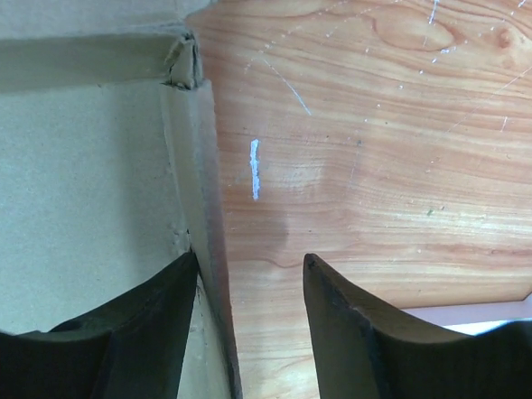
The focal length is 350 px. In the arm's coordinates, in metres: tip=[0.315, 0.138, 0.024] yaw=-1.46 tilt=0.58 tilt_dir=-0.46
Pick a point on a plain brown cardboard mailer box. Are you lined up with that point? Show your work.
Plain brown cardboard mailer box: pixel (92, 146)
Where the gripper would land: (229, 249)
Gap right in the picture ≈ -0.049 m
Gap up in the picture ≈ 0.051 m
Picture right, in the arm's axes = (cos(yaw), sin(yaw)) = (cos(-1.46), sin(-1.46)) = (0.111, -0.994)
Picture up, in the arm's axes = (-sin(yaw), cos(yaw)) = (0.994, 0.111)
Move = gap right × picture right + gap up × picture up = -0.049 × (0.111, -0.994) + 0.051 × (0.994, 0.111) = (0.045, 0.054) m
Goal = tip + move = (0.315, 0.138) + (0.045, 0.054) = (0.360, 0.192) m
Distance to move = √(0.045² + 0.054²) = 0.070 m
Lined up (within 0.02 m)? 0.070 ≥ 0.02, so no
